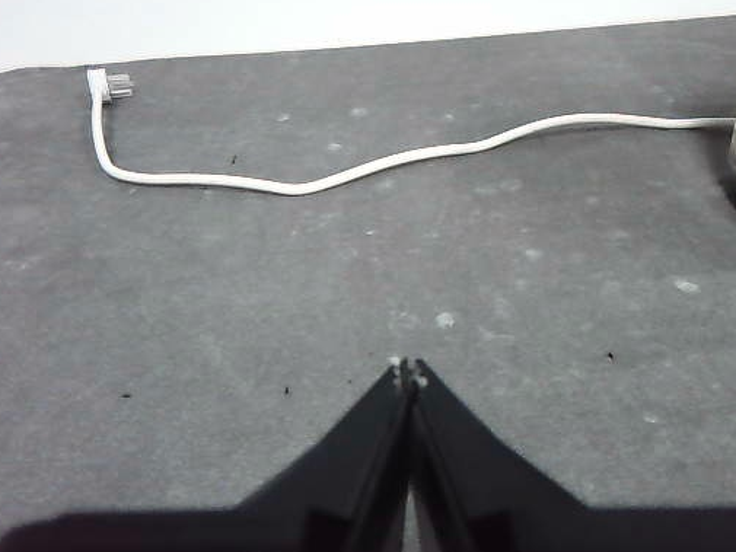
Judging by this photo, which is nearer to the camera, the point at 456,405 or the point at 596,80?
the point at 456,405

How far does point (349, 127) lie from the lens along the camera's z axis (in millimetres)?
534

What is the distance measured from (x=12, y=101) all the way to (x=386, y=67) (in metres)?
0.36

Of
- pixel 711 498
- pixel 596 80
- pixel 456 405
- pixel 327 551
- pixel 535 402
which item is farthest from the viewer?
pixel 596 80

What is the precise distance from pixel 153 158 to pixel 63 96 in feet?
0.68

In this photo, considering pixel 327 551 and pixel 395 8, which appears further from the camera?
pixel 395 8

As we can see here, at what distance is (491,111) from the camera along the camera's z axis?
0.54 meters

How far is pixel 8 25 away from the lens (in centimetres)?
69.6

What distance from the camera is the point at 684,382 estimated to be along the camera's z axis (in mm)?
277

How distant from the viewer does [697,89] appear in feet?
1.74

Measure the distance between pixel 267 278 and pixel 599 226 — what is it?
0.19 m

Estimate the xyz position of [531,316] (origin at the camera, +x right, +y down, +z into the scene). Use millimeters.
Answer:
(80, 20, 321)

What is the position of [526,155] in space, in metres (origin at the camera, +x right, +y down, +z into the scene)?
(0.113, -0.086, 0.464)

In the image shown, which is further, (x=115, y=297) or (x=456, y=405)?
(x=115, y=297)

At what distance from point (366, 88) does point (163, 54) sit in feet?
0.83

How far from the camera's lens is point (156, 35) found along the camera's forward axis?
0.70 m

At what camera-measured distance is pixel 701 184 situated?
407 millimetres

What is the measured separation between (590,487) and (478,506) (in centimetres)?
18.3

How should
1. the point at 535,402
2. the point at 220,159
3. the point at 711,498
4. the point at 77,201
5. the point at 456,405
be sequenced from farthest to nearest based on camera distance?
the point at 220,159 → the point at 77,201 → the point at 535,402 → the point at 711,498 → the point at 456,405

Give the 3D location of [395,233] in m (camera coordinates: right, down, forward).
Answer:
(0.017, -0.025, 0.395)

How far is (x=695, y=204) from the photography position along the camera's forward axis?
38.8 centimetres

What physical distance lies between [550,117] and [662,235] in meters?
0.18

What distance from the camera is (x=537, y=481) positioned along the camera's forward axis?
8.5 centimetres
